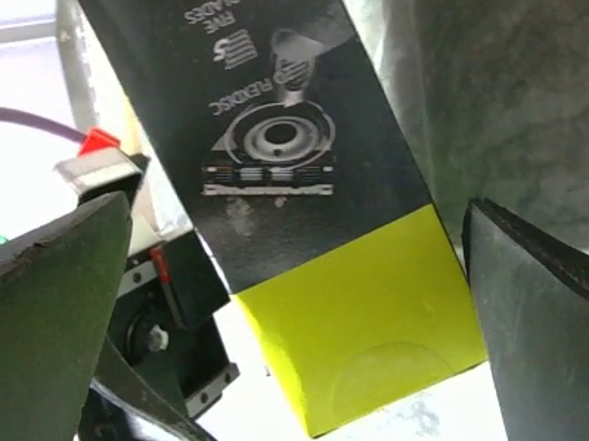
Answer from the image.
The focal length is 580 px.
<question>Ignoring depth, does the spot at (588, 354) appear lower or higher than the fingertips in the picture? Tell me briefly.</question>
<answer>The spot at (588, 354) is lower in the picture.</answer>
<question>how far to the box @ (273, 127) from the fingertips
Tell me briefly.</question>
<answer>Around 0.026 meters, I'd say.</answer>
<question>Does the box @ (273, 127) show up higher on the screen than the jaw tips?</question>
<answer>Yes.</answer>
